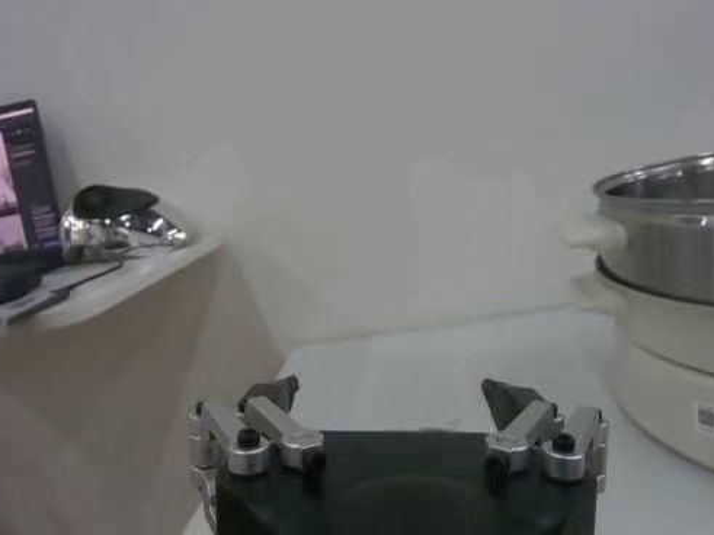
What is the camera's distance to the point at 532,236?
0.719 metres

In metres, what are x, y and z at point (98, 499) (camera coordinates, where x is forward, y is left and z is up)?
(0.972, 0.521, -0.467)

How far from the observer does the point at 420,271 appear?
2.482ft

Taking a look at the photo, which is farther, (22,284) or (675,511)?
(22,284)

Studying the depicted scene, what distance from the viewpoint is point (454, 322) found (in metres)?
0.764

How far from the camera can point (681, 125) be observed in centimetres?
65.0

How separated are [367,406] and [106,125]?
0.599 metres

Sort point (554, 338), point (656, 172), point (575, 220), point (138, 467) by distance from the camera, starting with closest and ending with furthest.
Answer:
point (575, 220) < point (656, 172) < point (554, 338) < point (138, 467)

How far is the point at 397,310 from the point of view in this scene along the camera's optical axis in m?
0.779

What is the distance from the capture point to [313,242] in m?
0.771

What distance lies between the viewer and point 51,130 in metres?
0.785

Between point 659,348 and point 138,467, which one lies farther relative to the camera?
point 138,467

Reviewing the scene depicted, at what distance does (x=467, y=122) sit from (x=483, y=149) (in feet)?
0.147

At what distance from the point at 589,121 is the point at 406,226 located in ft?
0.992

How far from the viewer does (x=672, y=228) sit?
326 mm

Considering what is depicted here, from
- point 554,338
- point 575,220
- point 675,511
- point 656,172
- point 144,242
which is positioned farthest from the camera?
point 144,242

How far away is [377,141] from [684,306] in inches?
19.26

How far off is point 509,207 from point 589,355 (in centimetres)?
24.7

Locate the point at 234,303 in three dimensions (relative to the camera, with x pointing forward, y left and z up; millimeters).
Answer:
(817, 206, -60)

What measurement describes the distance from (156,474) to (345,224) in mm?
625

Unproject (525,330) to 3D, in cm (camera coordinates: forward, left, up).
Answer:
(68.2, -24.4, -9.1)

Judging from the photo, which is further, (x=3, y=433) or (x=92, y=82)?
(x=3, y=433)

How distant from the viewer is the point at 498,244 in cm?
73.0
